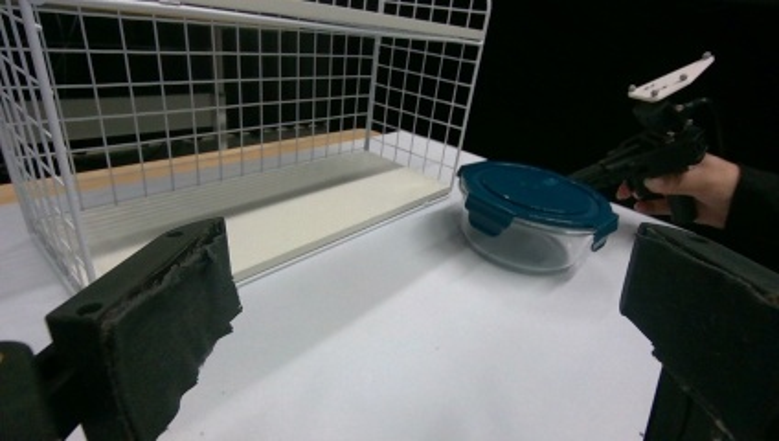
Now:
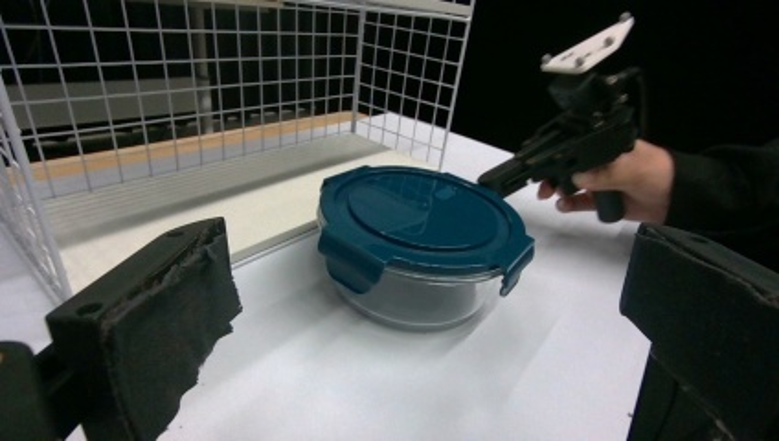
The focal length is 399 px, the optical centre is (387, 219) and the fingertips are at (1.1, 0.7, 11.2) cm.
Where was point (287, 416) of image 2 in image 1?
[301, 421]
